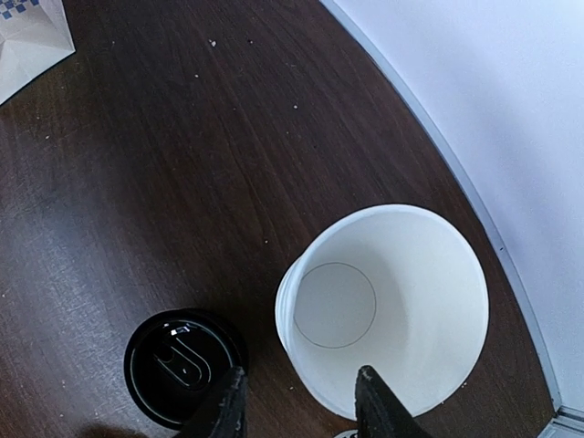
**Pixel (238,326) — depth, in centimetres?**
In this image, the depth of pixel (238,326) is roughly 28.0 centimetres.

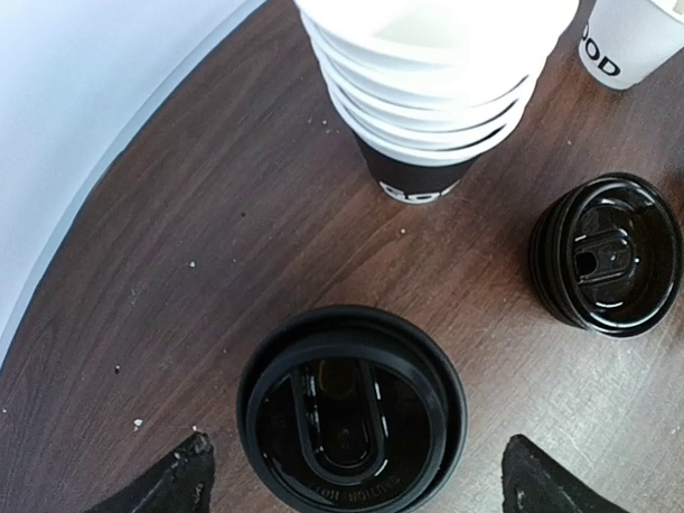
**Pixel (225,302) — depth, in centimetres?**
In this image, the depth of pixel (225,302) is roughly 25.9 centimetres.

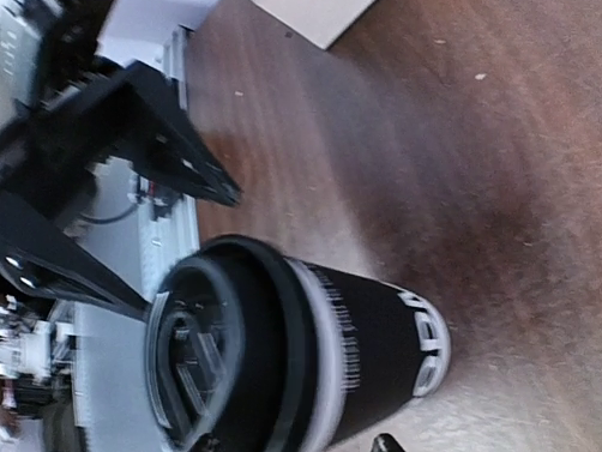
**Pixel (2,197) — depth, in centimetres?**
In this image, the depth of pixel (2,197) is roughly 12.9 centimetres.

